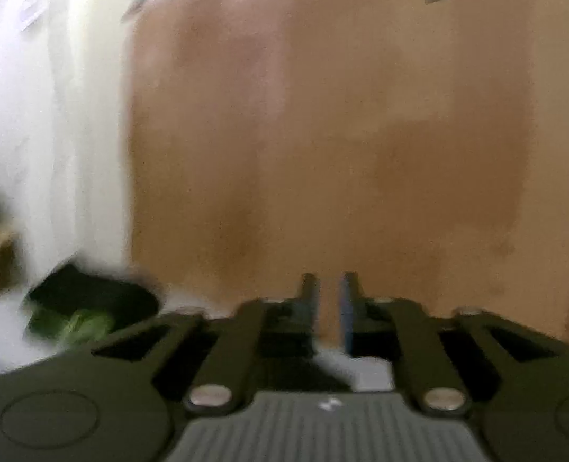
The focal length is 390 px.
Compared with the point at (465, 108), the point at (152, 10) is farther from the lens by 0.191 meters.
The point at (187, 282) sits 0.603 meters from the camera.
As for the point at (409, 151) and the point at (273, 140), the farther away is the point at (273, 140).
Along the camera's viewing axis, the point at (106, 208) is 0.689 meters out.
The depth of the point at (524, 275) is 0.343 meters.
